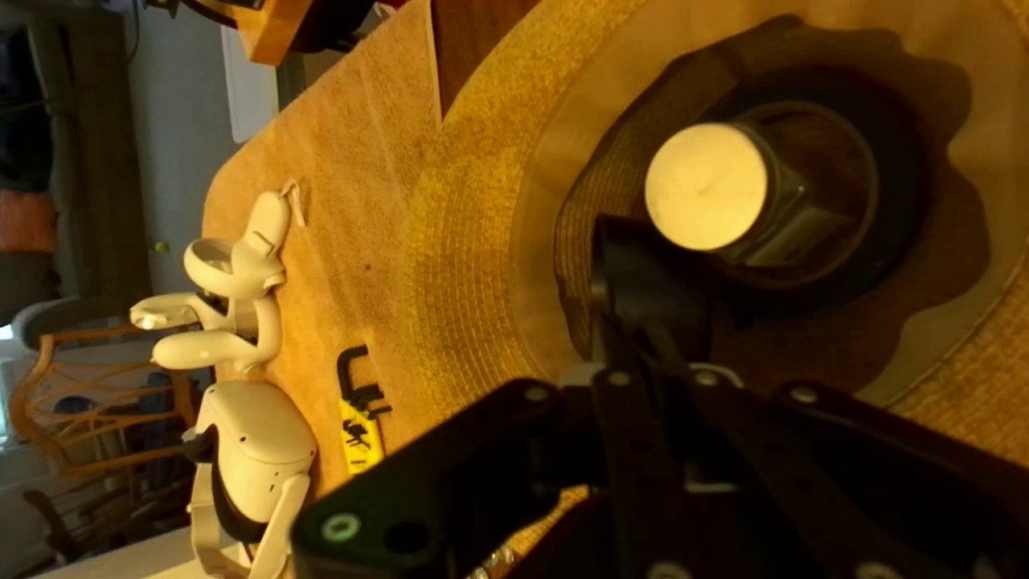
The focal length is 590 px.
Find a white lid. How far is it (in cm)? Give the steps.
Location: (709, 171)
Edges: (706, 124), (706, 250)
Size in pixels = 250 - 124 = 126 px
Actual size ≈ 4.2 cm
Distance from the camera = focal length * actual size / size in pixels = 590 * 4.2 / 126 = 19.7 cm
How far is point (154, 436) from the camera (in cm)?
230.8
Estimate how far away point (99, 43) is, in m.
3.546
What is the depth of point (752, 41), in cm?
22.6
